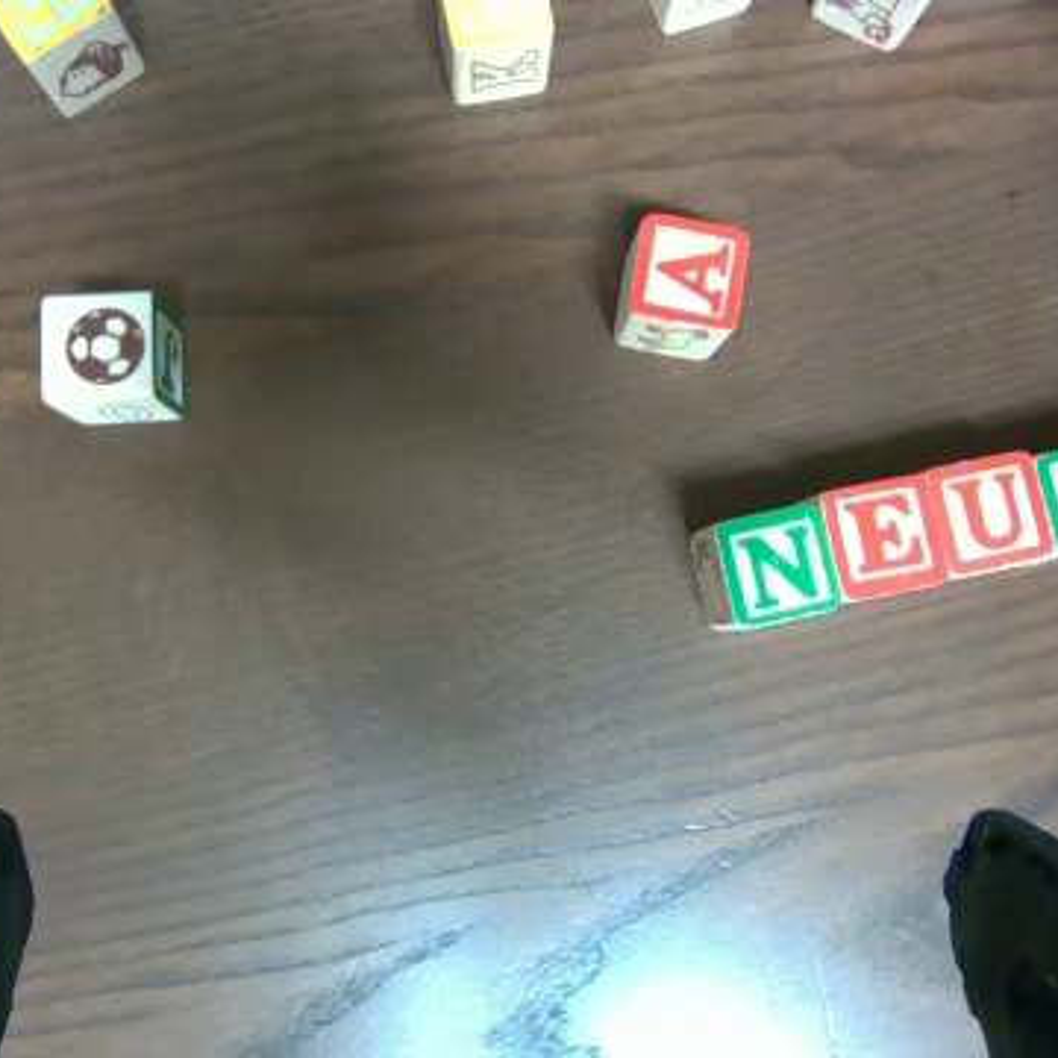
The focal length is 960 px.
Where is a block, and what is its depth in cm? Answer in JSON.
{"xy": [686, 268], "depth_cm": 26.0}
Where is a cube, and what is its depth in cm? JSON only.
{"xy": [515, 77], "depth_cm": 28.5}
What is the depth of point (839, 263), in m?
0.293
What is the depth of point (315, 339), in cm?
28.8
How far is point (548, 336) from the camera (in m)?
0.289
